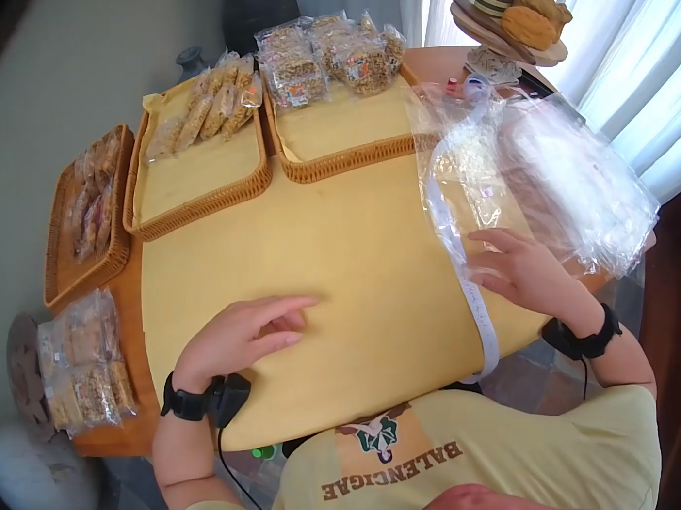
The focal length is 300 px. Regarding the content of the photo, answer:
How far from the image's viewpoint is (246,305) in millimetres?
264

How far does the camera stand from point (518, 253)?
0.886 feet

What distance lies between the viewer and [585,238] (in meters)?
0.331

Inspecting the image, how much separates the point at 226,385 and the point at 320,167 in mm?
287

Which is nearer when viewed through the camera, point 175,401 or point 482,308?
point 175,401

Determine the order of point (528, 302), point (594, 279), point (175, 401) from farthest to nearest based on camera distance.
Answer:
point (594, 279) → point (528, 302) → point (175, 401)

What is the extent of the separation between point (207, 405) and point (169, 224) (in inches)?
10.20

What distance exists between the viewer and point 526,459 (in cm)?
16.0

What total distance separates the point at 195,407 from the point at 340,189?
328 millimetres

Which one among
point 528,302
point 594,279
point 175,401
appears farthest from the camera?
point 594,279

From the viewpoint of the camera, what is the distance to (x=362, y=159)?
1.283 feet

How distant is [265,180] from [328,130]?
0.415 ft

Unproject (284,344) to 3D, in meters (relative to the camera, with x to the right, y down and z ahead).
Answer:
(-0.056, 0.087, 0.280)

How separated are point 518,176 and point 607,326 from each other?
0.846 ft

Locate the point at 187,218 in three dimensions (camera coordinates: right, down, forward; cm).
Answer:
(-22.7, -5.3, 39.2)

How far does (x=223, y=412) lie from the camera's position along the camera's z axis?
0.270m

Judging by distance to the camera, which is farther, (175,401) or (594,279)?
(594,279)

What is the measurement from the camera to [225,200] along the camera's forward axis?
38.9 cm

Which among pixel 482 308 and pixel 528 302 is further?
pixel 482 308

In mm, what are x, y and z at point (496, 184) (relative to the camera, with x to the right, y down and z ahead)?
(222, -104, 378)

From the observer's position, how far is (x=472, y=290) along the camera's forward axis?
33.2 cm

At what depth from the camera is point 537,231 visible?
347 millimetres

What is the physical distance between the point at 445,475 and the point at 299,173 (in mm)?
376
